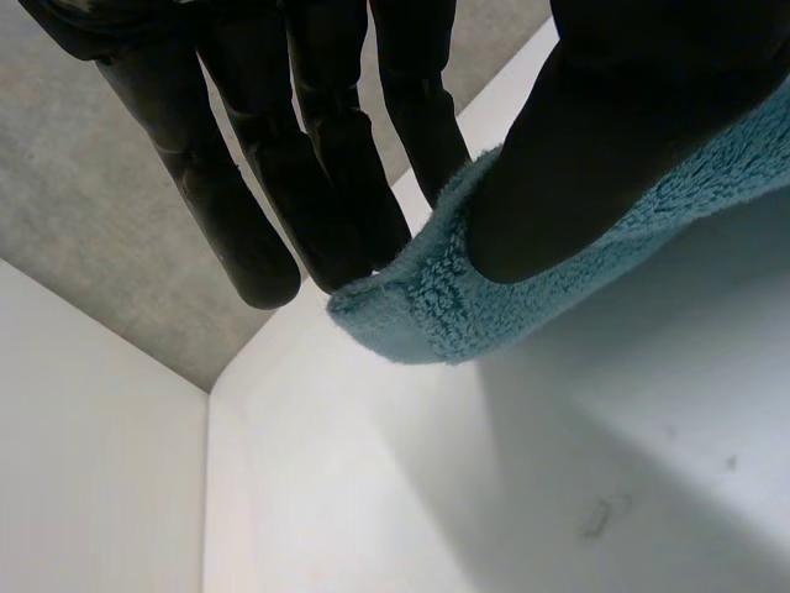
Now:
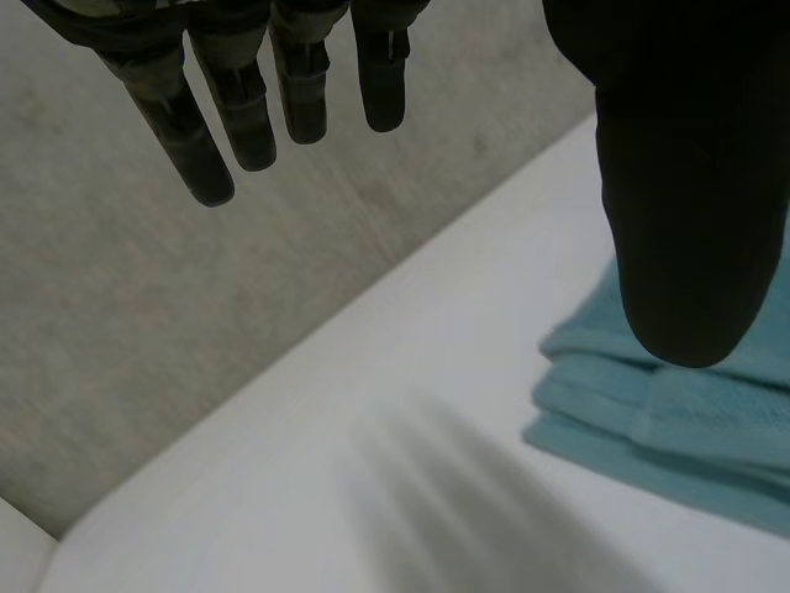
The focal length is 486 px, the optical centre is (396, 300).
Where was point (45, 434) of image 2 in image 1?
[176, 305]
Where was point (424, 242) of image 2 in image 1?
[485, 83]
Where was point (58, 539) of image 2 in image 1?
[209, 392]
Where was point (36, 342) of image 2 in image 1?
[152, 223]
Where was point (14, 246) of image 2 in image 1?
[114, 134]
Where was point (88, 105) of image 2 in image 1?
out of view
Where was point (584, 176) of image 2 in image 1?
out of view
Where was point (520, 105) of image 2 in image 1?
out of view
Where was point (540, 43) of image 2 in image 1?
out of view
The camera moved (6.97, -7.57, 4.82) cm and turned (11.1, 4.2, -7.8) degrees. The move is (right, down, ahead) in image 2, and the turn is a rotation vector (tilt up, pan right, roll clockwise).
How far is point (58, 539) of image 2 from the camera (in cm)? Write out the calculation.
In image 1: (209, 392)
Lens distortion: small
Without the rotation = (209, 392) rotated by (-11.1, -4.2, 7.8) degrees = (137, 467)
Parallax in x = 137 - 58 = 79 px
Pixels from centre = 137 - 396 = -259 px
Depth = (focal length * move right - pixels from centre * move ahead) / parallax = (486 * 6.97 - (-259) * 4.82) / 79 = (3387.42 - (-1248.38)) / 79 = 4635.8 / 79 = 58.7 cm
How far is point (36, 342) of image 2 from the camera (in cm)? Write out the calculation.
In image 1: (152, 223)
Lens distortion: small
Without the rotation = (152, 223) rotated by (-11.1, -4.2, 7.8) degrees = (118, 281)
Parallax in x = 118 - 36 = 82 px
Pixels from centre = 118 - 396 = -278 px
Depth = (focal length * move right - pixels from centre * move ahead) / parallax = (486 * 6.97 - (-278) * 4.82) / 82 = (3387.42 - (-1339.96)) / 82 = 4727.38 / 82 = 57.7 cm
